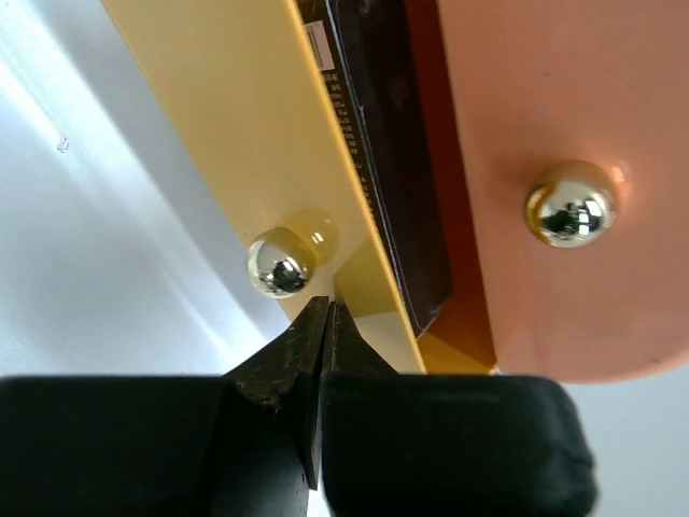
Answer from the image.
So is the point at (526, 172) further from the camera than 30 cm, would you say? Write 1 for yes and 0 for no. 0
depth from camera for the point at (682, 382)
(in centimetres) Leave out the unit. 43.4
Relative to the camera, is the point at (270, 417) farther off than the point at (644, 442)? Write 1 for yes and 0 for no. 0
